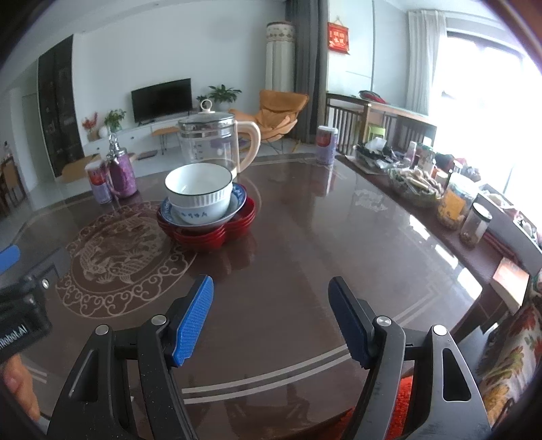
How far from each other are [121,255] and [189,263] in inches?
6.05

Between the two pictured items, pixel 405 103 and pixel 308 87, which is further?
pixel 405 103

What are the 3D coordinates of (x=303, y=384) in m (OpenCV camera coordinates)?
(0.039, 0.178, 0.180)

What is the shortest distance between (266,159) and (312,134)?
6.929 feet

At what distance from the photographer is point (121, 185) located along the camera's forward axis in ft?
1.516

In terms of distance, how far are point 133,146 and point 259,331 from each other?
3.059m

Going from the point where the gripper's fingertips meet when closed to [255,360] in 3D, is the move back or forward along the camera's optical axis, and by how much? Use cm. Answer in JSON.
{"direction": "forward", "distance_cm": 7.6}

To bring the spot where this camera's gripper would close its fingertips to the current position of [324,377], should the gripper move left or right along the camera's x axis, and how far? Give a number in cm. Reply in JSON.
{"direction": "right", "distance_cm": 6.3}

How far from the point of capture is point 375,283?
0.292 m

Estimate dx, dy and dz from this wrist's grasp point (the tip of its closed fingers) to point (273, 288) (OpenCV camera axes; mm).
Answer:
(7, 56, 162)

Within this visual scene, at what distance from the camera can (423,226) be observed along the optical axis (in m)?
0.407

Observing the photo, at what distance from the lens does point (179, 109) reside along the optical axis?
7.862 ft

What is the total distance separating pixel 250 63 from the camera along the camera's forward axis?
2.327 m

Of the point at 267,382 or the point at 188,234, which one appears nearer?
the point at 267,382

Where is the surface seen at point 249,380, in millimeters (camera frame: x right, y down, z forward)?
(-21, 174, 185)

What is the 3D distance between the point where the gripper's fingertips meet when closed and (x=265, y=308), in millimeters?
155

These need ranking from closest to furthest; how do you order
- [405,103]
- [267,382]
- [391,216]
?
[267,382] → [391,216] → [405,103]

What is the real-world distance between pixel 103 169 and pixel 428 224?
0.955 meters

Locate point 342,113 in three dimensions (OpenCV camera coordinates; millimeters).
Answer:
(820, -1227, 1987)

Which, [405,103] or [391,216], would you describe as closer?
[391,216]

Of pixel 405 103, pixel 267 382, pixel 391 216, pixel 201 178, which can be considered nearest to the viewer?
pixel 267 382

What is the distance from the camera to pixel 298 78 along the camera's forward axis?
220.1 cm

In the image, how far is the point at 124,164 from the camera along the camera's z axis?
44.5 cm

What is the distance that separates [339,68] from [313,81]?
1.237 ft

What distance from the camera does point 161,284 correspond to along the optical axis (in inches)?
11.26

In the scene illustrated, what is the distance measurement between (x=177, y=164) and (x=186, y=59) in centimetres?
158.0

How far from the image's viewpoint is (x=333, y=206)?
46.5 cm
